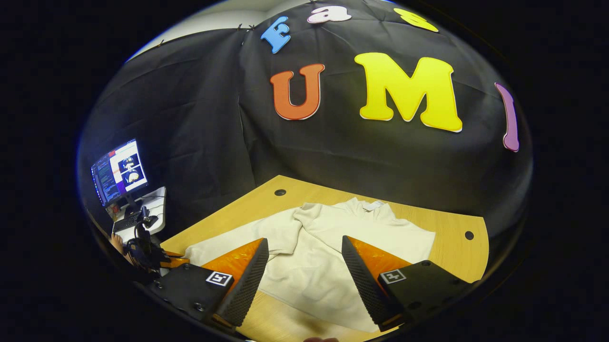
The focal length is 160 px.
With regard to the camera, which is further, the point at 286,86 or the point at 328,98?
the point at 286,86

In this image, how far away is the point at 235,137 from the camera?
0.892 m

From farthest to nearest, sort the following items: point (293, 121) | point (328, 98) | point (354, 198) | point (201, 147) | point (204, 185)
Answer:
point (204, 185), point (201, 147), point (293, 121), point (354, 198), point (328, 98)

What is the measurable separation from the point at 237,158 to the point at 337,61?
862 millimetres

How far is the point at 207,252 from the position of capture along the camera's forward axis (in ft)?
1.083

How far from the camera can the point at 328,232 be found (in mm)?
420

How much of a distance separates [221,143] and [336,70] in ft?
2.689

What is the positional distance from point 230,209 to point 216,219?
0.281 feet

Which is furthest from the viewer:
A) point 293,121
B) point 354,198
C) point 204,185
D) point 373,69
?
point 204,185

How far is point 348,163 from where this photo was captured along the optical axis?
0.600 metres

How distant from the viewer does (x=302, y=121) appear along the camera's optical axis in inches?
25.29

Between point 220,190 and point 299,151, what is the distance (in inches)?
27.45

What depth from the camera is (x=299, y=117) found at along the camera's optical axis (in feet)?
2.107

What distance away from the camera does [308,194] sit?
2.216 feet

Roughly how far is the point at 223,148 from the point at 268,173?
14.21 inches

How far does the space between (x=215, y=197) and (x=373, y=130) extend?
1.131 meters

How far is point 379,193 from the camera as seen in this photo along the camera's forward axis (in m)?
0.565

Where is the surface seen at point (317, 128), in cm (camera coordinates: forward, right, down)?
(61.4, 5.0, -22.3)

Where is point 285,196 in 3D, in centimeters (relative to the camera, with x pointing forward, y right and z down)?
(67.2, -8.8, 11.1)

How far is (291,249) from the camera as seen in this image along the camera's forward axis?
340 mm

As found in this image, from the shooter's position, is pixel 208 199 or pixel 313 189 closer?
pixel 313 189

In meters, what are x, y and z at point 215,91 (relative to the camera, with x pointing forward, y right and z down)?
(0.697, -0.565, -0.593)
